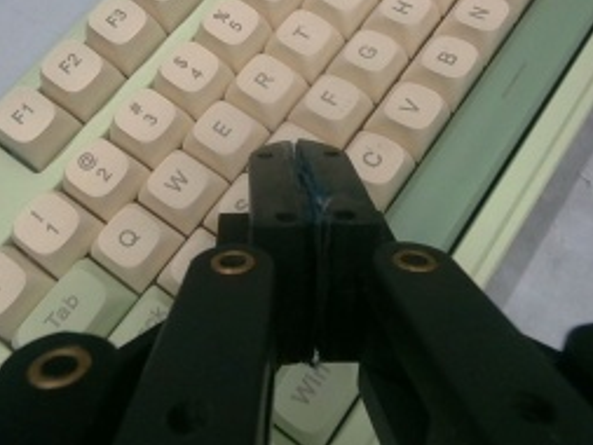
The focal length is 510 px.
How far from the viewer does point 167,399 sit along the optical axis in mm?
53

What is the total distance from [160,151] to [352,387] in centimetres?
7.7

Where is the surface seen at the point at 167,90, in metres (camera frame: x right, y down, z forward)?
(-0.036, -0.037, 0.138)

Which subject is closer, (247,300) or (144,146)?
(247,300)

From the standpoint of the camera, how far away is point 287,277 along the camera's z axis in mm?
85

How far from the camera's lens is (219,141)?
13.4 centimetres

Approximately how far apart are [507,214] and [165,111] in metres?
0.093

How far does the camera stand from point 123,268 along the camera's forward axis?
0.122 metres

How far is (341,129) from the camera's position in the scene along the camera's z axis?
5.32 inches

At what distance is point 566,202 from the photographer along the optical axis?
15.5 centimetres

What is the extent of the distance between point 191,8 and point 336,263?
4.21 inches

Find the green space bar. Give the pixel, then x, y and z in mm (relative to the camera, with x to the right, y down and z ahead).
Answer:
[521,83], at (59, -37, 138)

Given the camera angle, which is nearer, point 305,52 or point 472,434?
point 472,434

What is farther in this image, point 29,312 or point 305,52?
point 305,52

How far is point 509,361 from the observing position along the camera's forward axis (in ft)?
0.196

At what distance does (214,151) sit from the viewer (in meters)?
0.132

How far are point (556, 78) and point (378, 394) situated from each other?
4.31 inches

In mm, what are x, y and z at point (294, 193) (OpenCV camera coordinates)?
(-1, -5, 93)
